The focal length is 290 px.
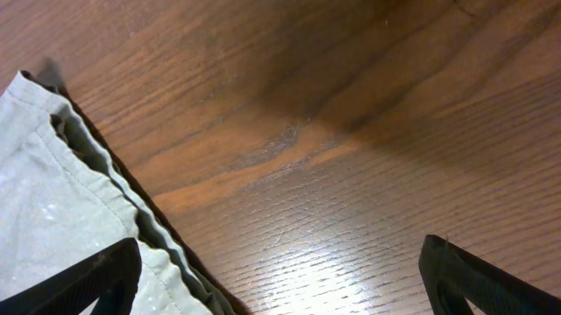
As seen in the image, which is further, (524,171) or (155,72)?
(155,72)

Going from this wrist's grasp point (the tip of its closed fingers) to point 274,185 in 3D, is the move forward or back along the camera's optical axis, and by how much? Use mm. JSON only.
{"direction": "forward", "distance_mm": 86}

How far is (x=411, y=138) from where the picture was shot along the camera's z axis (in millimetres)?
160

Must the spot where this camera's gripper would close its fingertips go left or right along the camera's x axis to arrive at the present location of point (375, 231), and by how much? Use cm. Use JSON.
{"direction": "right", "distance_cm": 5.8}

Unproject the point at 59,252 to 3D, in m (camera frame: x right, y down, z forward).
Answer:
(-0.177, 0.078, 0.228)

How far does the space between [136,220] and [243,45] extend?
0.477ft

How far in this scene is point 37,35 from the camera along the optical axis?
0.223 m

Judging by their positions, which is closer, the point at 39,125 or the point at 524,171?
the point at 524,171

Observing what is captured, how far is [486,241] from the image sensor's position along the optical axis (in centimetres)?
15.3

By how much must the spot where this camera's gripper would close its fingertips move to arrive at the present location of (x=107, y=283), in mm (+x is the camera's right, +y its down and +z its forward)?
(-48, 1, -15)

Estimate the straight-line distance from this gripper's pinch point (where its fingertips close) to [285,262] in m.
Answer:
0.093

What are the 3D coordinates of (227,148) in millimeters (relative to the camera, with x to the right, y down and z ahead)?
(-33, -5, 188)

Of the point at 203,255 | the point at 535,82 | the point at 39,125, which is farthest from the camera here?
the point at 39,125

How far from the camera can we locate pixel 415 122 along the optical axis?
6.26 inches

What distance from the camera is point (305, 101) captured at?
17.4 centimetres

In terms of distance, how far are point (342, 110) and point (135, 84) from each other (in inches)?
5.79

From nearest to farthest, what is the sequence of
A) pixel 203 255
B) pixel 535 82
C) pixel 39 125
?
pixel 535 82 → pixel 203 255 → pixel 39 125

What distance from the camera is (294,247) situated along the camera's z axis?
0.589 feet

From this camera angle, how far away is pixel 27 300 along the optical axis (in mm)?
60

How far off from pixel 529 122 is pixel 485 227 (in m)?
0.059

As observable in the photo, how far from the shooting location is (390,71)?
0.161 meters

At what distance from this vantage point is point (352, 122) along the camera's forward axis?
0.167 meters

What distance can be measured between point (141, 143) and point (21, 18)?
0.149 meters

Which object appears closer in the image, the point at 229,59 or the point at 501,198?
the point at 501,198

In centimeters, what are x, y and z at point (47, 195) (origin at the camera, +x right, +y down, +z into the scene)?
(-18.7, 3.2, 22.8)

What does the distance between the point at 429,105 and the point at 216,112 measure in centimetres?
12.9

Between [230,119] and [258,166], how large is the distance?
0.036 metres
